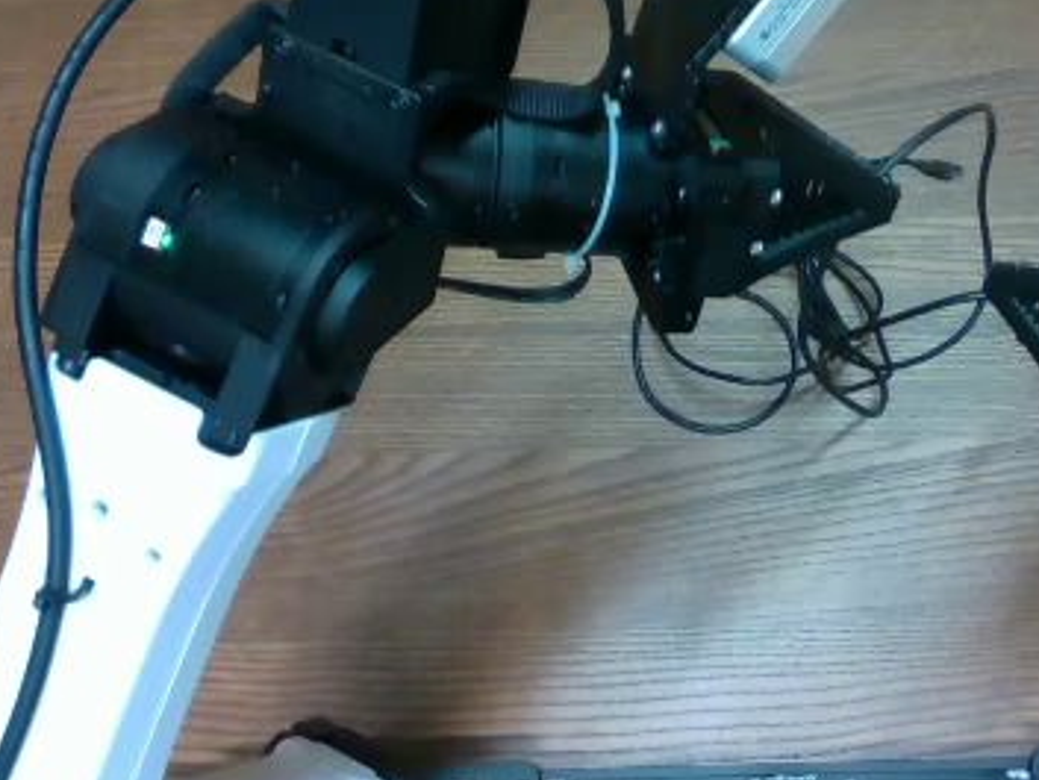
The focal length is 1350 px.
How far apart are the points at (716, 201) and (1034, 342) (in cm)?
22.5
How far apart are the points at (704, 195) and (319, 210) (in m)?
0.119
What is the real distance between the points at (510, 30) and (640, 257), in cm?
9.7
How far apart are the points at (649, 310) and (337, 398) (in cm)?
10.9
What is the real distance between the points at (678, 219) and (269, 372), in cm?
14.0
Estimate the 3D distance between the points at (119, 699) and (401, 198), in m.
0.151
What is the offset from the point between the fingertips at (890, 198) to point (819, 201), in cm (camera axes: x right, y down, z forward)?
-2.6, 0.1, -0.2
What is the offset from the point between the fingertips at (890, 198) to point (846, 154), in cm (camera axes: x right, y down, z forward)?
-1.8, -1.5, -2.0
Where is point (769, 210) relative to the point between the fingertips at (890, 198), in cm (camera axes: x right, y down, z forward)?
-4.5, 0.4, -0.3
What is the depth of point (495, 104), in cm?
41.4
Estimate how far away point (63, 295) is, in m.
0.344
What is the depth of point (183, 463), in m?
0.340
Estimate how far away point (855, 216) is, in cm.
48.6
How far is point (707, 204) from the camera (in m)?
0.410
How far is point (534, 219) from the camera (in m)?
0.422
